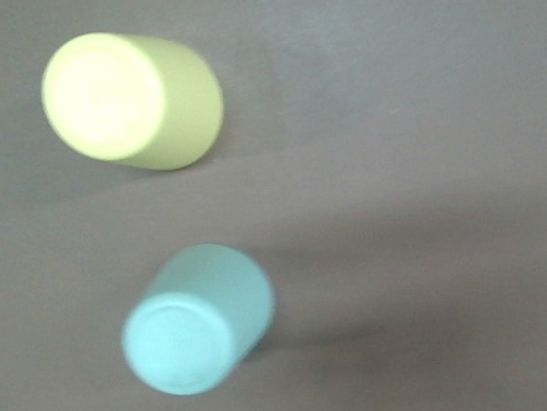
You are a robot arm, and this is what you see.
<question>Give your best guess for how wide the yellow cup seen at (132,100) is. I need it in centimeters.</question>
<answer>Just about 6.2 cm.</answer>
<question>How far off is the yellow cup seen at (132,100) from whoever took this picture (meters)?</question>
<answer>0.258 m.</answer>
